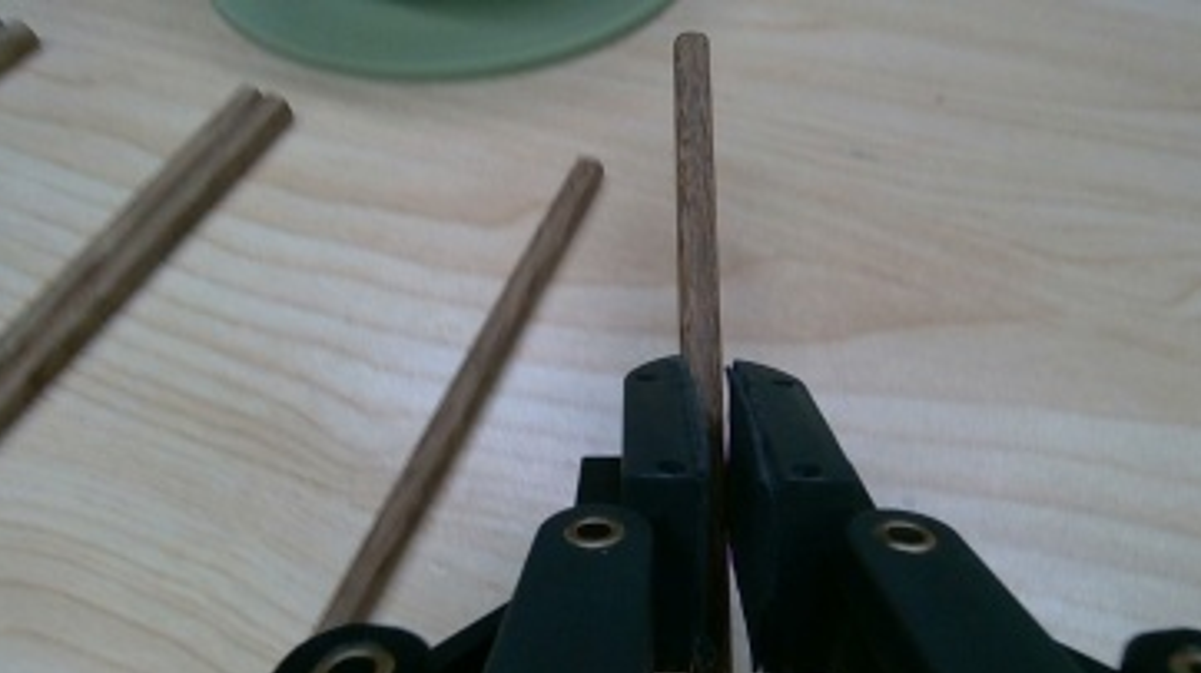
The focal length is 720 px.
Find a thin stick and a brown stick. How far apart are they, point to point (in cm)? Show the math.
Thin stick: pixel (413, 492), depth ≈ 13.3 cm
Brown stick: pixel (31, 353), depth ≈ 14.4 cm
Difference across the image ≈ 8.5 cm
Depth difference = 14.4 - 13.3 = 1.1 cm
Distance = √(difference across the image² + depth difference²) = √(8.5² + 1.1²) = 8.6 cm
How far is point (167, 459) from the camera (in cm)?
13.8
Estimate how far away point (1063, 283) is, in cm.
16.5
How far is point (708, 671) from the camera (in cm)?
8.5
